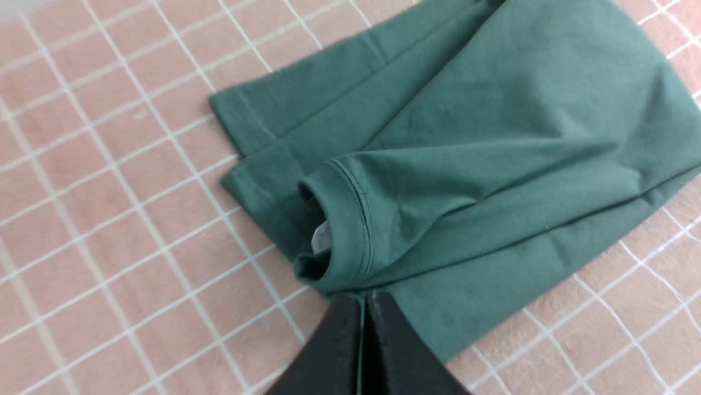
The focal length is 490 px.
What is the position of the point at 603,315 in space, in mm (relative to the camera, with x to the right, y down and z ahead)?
(176, 79, 350)

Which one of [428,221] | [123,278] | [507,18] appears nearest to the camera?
[428,221]

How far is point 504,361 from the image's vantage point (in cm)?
33.7

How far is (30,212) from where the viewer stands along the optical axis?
14.33 inches

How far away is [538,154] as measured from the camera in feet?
1.090

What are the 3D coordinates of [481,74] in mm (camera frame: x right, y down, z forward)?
(96, -97, 370)

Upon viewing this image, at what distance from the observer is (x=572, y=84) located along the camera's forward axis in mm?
354

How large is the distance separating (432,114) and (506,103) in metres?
0.053

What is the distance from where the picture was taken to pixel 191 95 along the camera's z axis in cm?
40.1

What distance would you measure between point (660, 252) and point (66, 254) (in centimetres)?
43.2

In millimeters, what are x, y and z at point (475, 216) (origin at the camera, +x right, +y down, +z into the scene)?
(82, 9, 331)

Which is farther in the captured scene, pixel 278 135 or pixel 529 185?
pixel 278 135

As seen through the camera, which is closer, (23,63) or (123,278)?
(123,278)

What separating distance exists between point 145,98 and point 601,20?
36.0 cm

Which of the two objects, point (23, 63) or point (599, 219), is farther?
point (23, 63)

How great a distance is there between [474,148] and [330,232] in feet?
0.363

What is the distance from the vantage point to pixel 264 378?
1.081ft

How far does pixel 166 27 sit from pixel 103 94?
0.078 meters

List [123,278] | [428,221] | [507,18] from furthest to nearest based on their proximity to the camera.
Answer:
[507,18], [123,278], [428,221]

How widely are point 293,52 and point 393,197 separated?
173mm

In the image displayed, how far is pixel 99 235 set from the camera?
14.18 inches

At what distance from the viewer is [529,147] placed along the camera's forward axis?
1.083 ft

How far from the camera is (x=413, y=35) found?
415 millimetres
